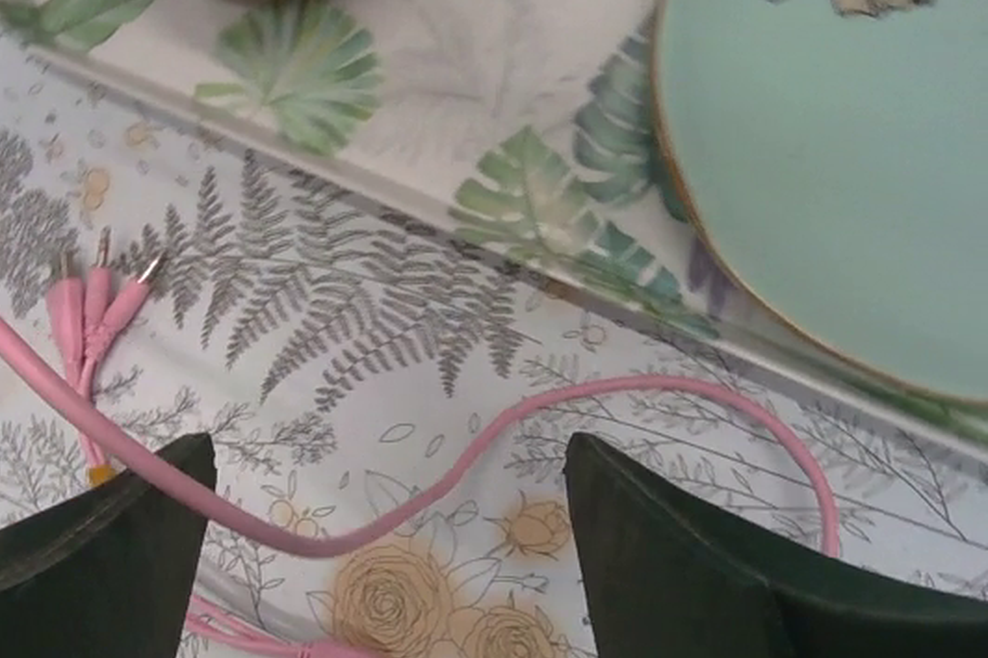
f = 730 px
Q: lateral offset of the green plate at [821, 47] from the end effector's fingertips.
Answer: Right: 129 mm.
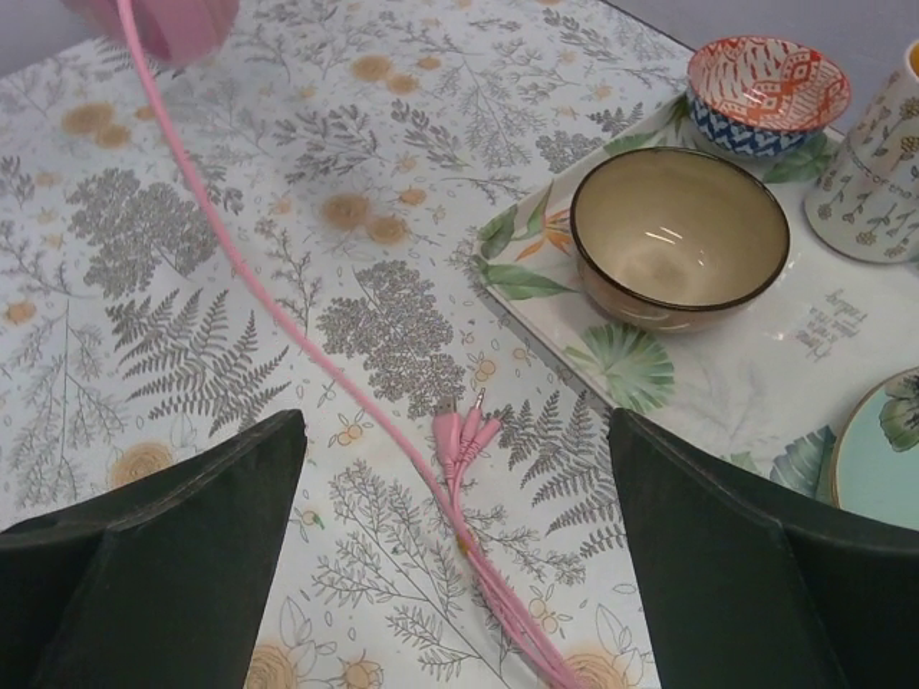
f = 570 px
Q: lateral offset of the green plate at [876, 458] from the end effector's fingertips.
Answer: Right: 240 mm.
